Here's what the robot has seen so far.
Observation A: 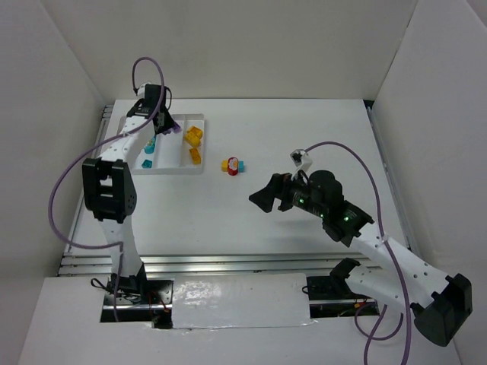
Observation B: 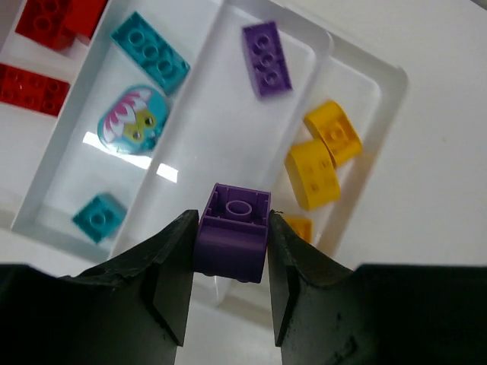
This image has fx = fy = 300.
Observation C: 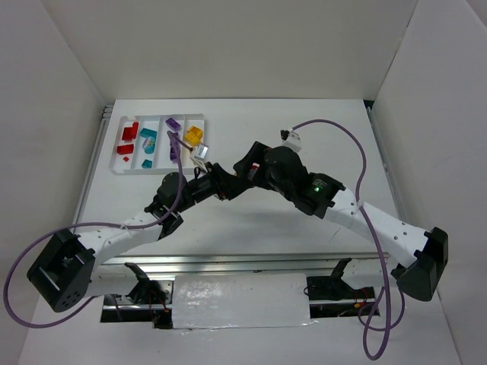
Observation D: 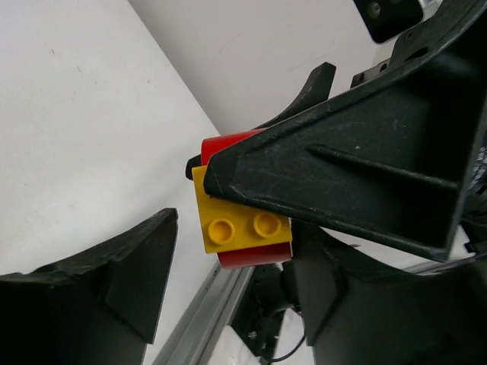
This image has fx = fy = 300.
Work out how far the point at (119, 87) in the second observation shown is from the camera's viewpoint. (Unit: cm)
About 27.1 cm.

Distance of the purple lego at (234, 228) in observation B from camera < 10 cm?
No.

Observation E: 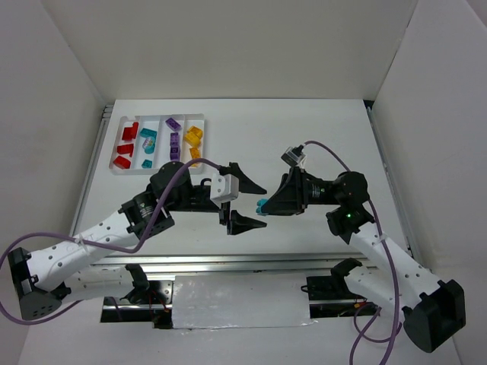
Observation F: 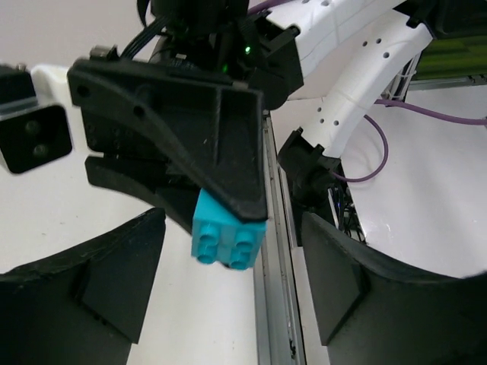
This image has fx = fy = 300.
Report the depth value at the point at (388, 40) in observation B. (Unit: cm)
About 30.9 cm.

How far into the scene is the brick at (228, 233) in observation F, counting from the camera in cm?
About 13.0 cm.

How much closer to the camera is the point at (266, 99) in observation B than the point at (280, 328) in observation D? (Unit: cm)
25.9 cm.

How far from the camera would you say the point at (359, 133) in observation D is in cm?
About 9.8 cm.

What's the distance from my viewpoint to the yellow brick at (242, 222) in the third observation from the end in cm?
About 10.7 cm.

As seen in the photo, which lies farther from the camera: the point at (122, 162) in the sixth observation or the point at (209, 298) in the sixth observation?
The point at (209, 298) in the sixth observation.

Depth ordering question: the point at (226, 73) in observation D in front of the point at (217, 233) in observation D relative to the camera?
No.

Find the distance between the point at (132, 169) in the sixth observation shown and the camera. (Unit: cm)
About 18.7 cm.

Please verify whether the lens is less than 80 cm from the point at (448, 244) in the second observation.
Yes.

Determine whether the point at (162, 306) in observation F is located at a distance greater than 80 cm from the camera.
No.

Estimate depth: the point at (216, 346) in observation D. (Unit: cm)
About 40.7 cm.

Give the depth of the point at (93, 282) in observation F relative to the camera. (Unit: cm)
About 8.3 cm.

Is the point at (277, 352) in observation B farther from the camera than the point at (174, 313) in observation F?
No.

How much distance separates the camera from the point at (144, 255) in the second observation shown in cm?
About 8.9 cm.

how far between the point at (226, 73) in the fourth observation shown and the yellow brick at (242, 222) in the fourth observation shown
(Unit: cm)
About 64.7 cm.

